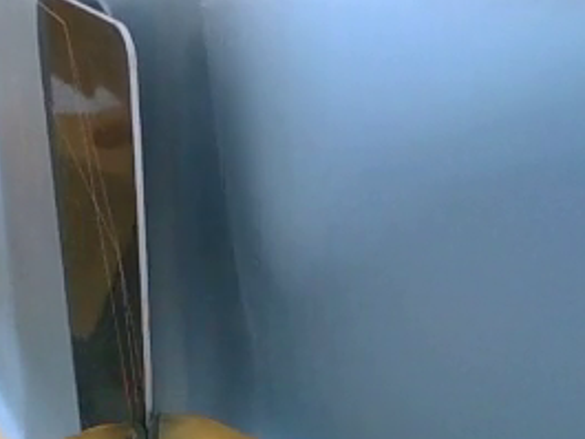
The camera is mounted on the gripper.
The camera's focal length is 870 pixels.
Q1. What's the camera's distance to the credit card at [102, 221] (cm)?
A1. From the viewpoint of this photo, the credit card at [102, 221] is 11 centimetres away.

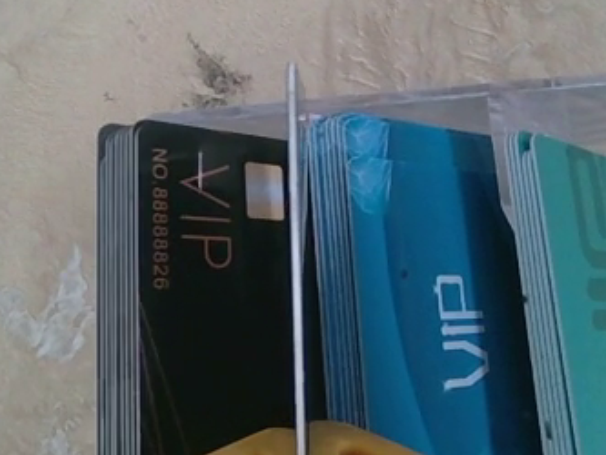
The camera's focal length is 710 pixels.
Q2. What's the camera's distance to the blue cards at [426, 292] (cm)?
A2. From the viewpoint of this photo, the blue cards at [426, 292] is 13 centimetres away.

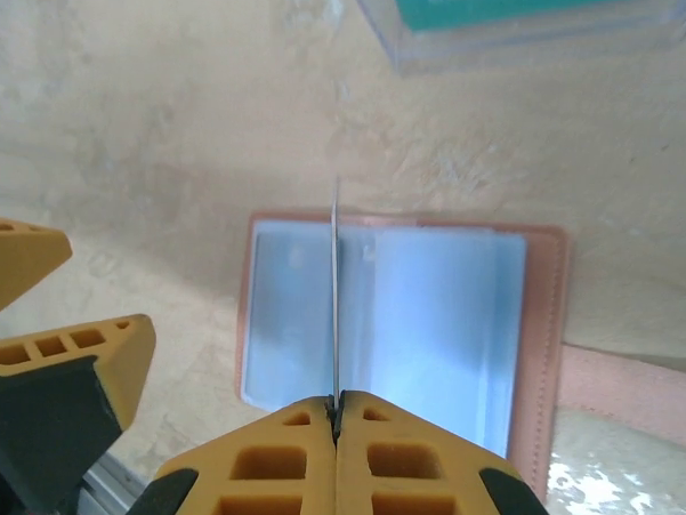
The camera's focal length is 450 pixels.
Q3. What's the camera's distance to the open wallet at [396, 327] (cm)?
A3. From the viewpoint of this photo, the open wallet at [396, 327] is 19 centimetres away.

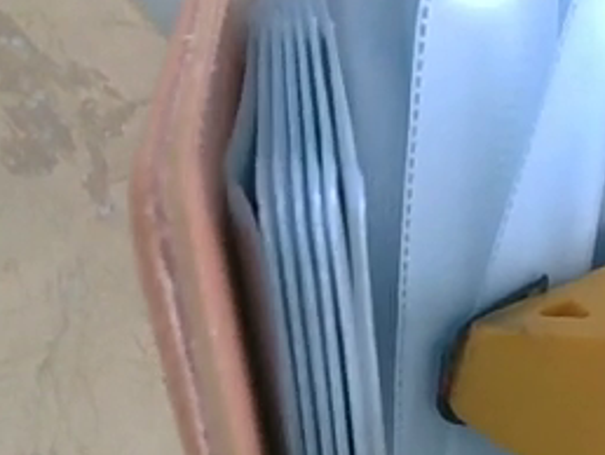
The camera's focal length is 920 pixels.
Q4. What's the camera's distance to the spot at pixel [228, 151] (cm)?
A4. From the viewpoint of this photo, the spot at pixel [228, 151] is 7 centimetres away.

